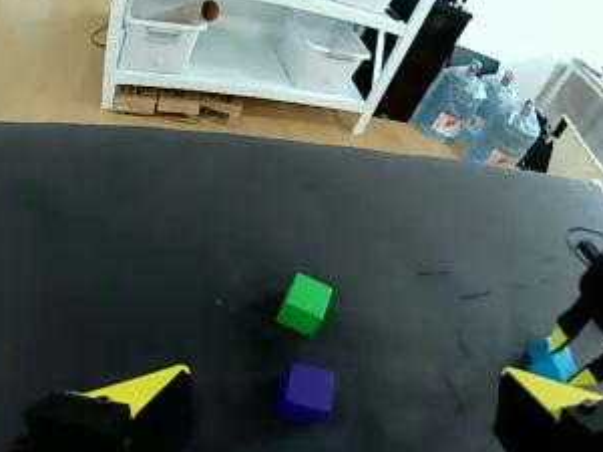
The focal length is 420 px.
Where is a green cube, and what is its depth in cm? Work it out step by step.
Location: (304, 304)
Opposite edges: (295, 330), (316, 280)
Size in the image = √((316 - 295)² + (330 - 280)²) = 54 px
Real size ≈ 4.1 cm
Depth = focal length × real size / size in the image = 420 × 4.1 / 54 = 31.9 cm
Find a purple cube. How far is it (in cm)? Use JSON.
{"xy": [308, 392], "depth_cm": 25.2}
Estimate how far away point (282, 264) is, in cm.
35.2
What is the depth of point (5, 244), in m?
0.246
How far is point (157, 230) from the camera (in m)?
0.319
